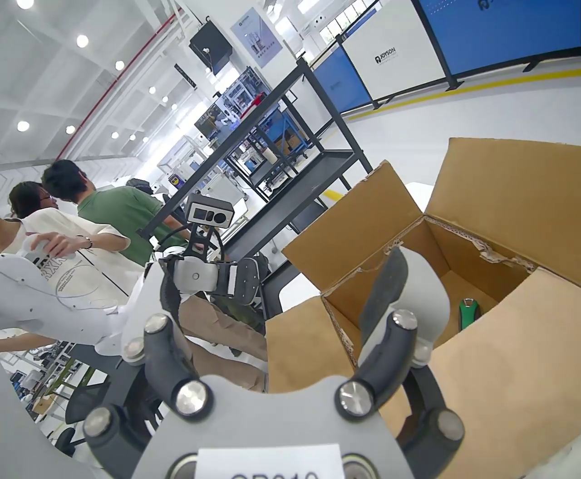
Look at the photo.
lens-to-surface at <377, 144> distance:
2258 mm
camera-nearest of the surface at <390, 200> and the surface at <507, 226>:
the surface at <507, 226>
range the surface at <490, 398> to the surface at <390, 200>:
291 mm
